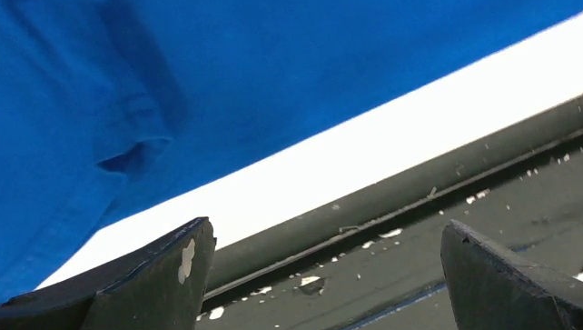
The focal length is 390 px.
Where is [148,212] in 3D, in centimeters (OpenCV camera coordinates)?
(-8.1, 2.7, 23.0)

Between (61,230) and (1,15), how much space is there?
0.106 meters

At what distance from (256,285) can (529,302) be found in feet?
0.666

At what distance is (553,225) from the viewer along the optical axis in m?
0.280

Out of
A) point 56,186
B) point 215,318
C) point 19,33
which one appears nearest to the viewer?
point 19,33

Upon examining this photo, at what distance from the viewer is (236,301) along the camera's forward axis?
26.0cm

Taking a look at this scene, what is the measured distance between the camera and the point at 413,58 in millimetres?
217

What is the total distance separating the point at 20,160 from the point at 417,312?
0.876 feet

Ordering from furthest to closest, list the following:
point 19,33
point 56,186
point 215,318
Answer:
1. point 215,318
2. point 56,186
3. point 19,33

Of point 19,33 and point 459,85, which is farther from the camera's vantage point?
point 459,85

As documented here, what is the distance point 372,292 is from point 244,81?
0.562 ft

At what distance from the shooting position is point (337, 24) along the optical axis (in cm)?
20.3

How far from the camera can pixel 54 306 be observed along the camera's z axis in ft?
0.238

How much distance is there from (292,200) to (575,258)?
23.9 centimetres

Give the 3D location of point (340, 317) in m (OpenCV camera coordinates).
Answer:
(0.035, 0.110, 0.280)

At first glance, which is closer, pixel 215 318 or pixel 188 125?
pixel 188 125

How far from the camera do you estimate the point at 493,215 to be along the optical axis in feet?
0.882

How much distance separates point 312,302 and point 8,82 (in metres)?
0.211

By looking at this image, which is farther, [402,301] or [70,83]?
[402,301]

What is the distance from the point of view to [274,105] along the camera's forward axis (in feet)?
0.703

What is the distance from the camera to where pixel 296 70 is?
0.209 meters

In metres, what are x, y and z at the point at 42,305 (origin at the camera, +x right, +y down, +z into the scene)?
(-0.044, 0.025, 0.073)

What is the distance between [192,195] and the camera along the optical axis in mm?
230
